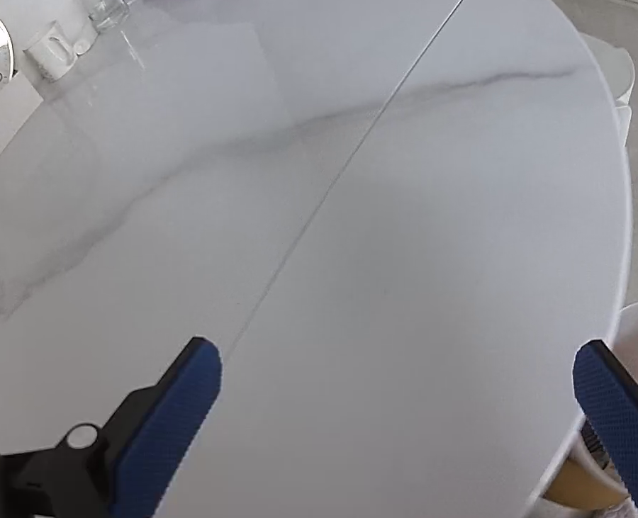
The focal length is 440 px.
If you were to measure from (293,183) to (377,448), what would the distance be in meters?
0.221

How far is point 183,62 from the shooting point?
1.749 ft

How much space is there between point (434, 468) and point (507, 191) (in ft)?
0.668

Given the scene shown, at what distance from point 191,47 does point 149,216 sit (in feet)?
0.957

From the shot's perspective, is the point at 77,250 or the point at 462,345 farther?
the point at 77,250

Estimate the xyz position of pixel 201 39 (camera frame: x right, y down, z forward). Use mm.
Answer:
(-178, -304, 551)

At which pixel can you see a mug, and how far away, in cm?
[49,54], 63.1 cm

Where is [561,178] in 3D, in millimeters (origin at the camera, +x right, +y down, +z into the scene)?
(183, -60, 292)

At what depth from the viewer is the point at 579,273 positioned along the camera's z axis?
25.7cm

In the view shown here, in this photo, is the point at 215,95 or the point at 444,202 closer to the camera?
the point at 444,202

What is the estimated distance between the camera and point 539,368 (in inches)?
9.42

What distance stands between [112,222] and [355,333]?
285 mm

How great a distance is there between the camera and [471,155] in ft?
1.068

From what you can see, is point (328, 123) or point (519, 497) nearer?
point (519, 497)

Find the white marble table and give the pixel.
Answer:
[298, 192]

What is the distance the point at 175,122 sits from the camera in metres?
0.466

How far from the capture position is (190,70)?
1.691ft

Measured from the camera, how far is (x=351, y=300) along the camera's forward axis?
0.300m

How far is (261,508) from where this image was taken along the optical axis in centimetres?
25.2
